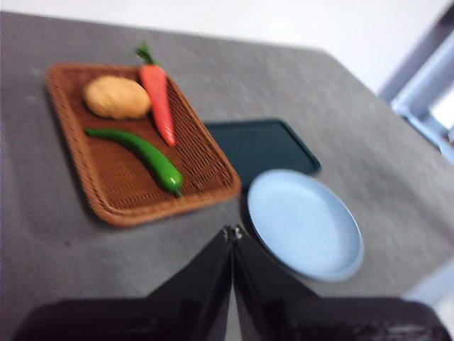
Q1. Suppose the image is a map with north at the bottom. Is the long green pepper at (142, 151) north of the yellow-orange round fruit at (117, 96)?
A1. Yes.

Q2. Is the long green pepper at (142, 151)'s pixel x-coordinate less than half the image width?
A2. Yes.

